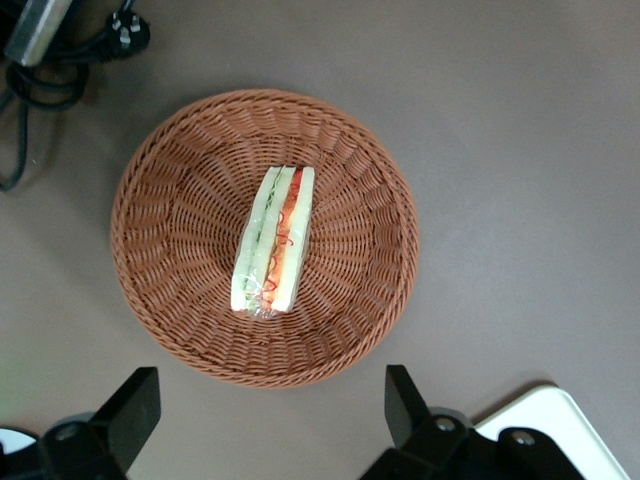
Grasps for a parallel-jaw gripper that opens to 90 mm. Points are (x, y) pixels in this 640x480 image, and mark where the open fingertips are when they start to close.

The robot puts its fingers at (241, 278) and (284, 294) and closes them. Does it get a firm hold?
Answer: No

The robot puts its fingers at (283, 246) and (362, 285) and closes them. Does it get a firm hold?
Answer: No

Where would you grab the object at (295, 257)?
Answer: [[227, 267], [312, 260]]

